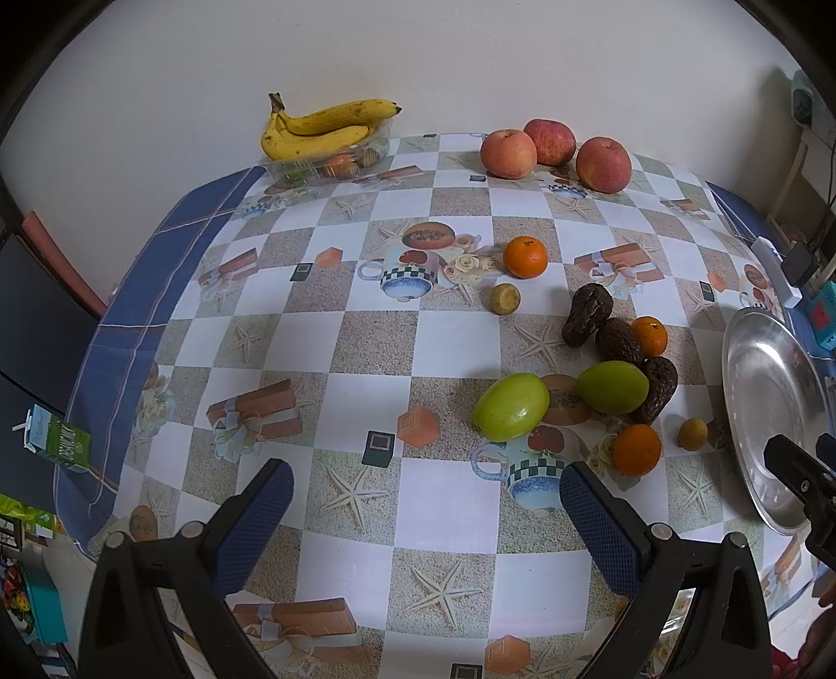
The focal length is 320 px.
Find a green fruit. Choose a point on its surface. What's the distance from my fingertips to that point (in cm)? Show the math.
Where the fingertips would meet: pixel (423, 451), depth ≈ 13.1 cm
Green fruit: pixel (512, 406), depth ≈ 18.8 cm
Ahead = object depth - fingertip depth = 18.8 - 13.1 = 5.7 cm
Right of the fingertips ≈ 5.4 cm
Down from the fingertips ≈ -1.1 cm
Straight-line distance = sqrt(ahead^2 + right^2 + down^2) = sqrt(5.7^2 + 5.4^2 + (-1.1)^2) = 7.9 cm
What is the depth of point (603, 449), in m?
0.200
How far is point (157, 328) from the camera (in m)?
0.305
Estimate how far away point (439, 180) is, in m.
0.354
